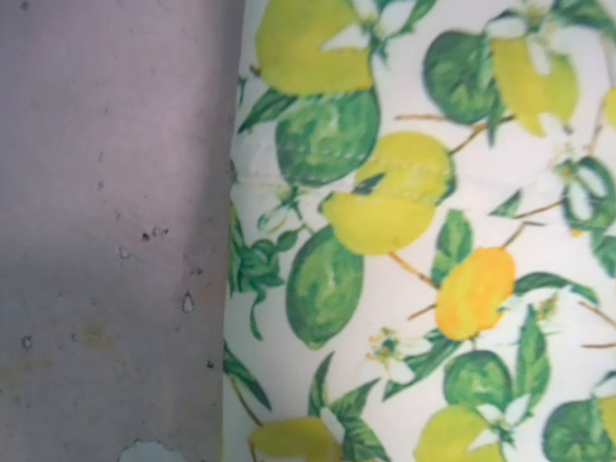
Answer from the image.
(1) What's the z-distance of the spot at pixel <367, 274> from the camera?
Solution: About 9.3 cm.
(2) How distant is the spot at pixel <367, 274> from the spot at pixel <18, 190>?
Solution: Approximately 8.9 cm.
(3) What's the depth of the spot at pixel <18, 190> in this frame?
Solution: It's about 9.8 cm away.
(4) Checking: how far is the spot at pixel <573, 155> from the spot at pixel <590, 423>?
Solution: It comes to 6.9 cm.
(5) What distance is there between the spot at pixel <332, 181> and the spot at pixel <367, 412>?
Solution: About 5.2 cm apart.
